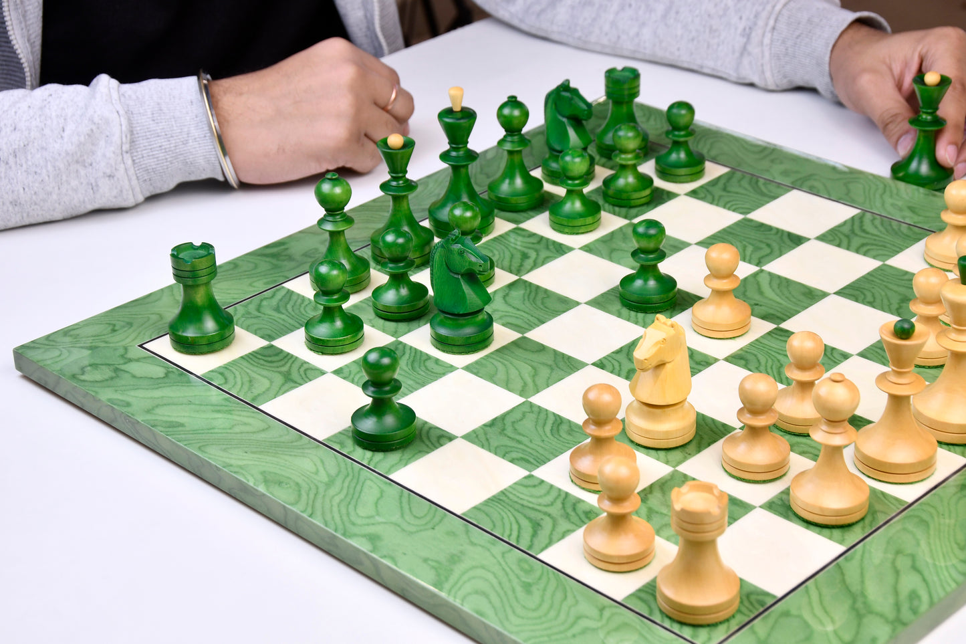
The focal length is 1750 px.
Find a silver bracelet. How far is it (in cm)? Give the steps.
Pixel: (216, 130)
Opposite edges: (199, 69), (234, 188)
Apparent size = sqrt((234 - 199)**2 + (188 - 69)**2) = 124 px
Real size ~ 6.8 cm
Depth = focal length * real size / apparent size = 1750 * 6.8 / 124 = 96.0 cm
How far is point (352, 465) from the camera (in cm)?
72.8
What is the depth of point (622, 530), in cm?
66.6
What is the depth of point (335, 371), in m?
0.795
